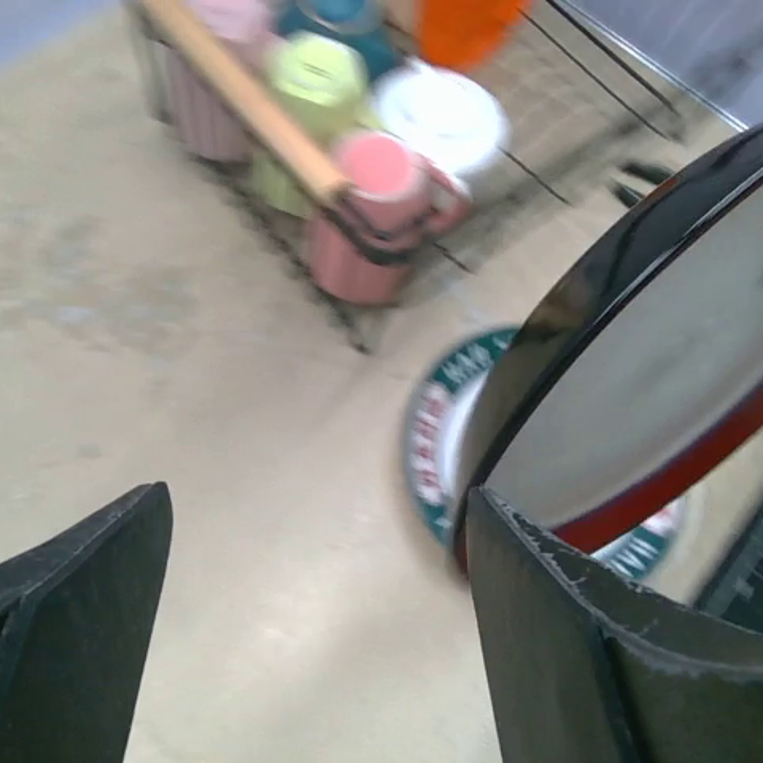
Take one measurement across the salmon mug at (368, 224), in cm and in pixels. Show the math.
Real size ≈ 11.7 cm
Edge pixels: (322, 289), (419, 155)
Apparent size = √((419 - 322)² + (289 - 155)²) = 165 px
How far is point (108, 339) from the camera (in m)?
0.505
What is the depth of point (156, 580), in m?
0.137
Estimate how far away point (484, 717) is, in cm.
43.3
